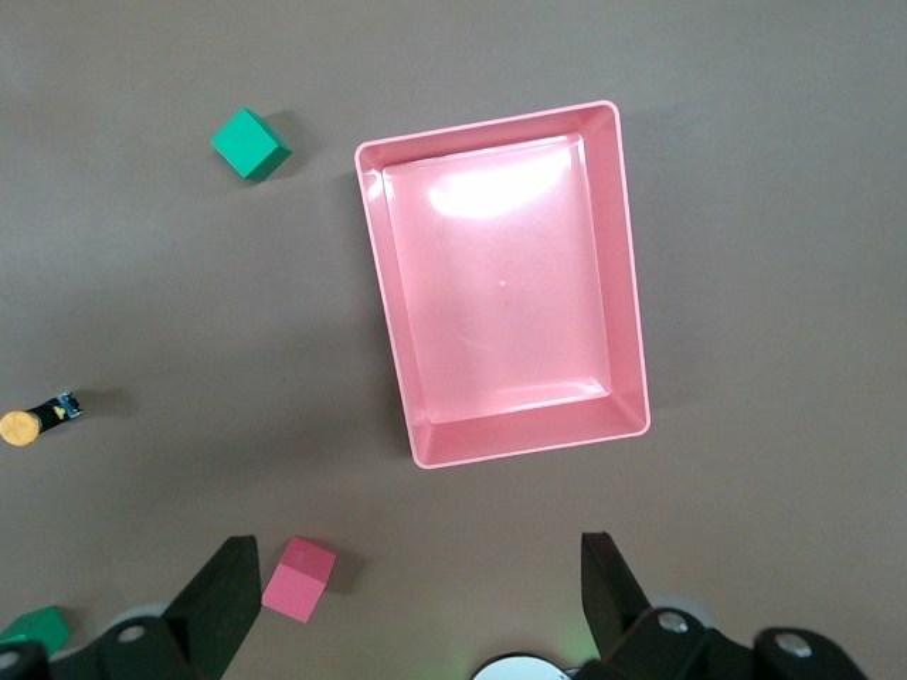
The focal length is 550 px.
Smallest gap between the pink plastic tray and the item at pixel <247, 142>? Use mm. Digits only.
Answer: 83
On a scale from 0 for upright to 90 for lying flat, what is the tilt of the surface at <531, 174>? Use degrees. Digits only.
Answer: 90
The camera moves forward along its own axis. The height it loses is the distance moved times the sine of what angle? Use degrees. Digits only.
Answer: 78
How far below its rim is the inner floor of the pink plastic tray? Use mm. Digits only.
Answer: 91
